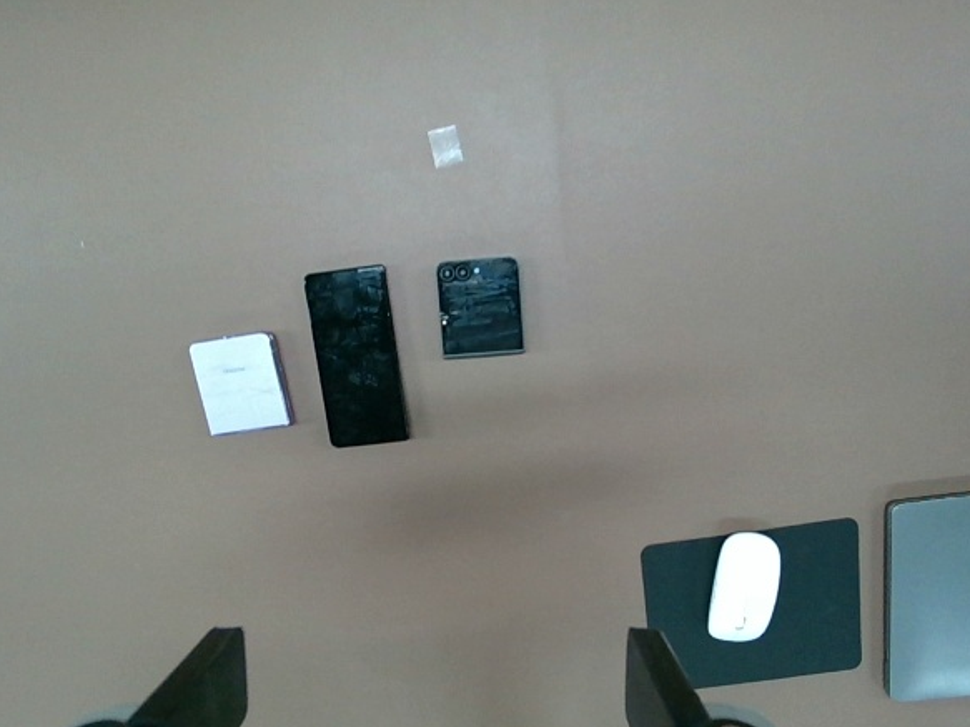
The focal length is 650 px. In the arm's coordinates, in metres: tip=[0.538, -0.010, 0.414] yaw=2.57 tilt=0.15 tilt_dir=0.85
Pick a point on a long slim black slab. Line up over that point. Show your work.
Long slim black slab: pixel (356, 356)
Going straight down, the gripper lands at: (476, 356)
Error right in the picture ≈ -0.107 m
Error up in the picture ≈ 0.002 m
Picture right, in the arm's axes = (cos(yaw), sin(yaw)) = (cos(2.57), sin(2.57)) = (-0.841, 0.541)
Picture up, in the arm's axes = (-sin(yaw), cos(yaw)) = (-0.541, -0.841)
Move = error right · picture right + error up · picture up = -0.107 · (-0.841, 0.541) + 0.002 · (-0.541, -0.841) = (0.089, -0.060) m
New position = tip + move = (0.538, -0.010) + (0.089, -0.060) = (0.627, -0.070) m
Distance to move = √(0.089² + (-0.060)²) = 0.107 m
Lined up before moving (within 0.02 m)? 0.107 ≥ 0.02, so no
